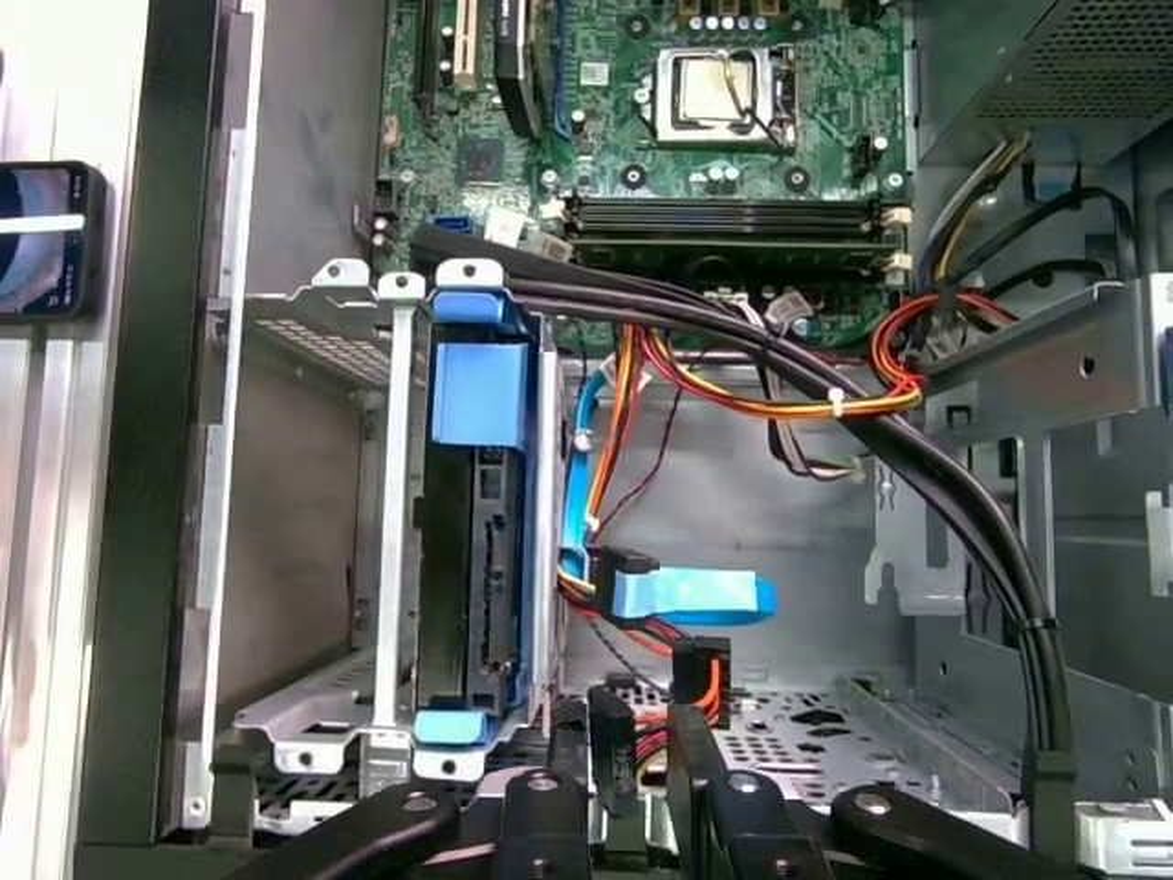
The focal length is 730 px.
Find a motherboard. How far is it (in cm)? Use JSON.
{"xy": [702, 145], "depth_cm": 33.1}
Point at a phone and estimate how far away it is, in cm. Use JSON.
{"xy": [50, 200], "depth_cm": 34.8}
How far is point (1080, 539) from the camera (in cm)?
26.9
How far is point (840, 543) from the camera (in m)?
0.331
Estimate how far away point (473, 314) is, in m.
0.183
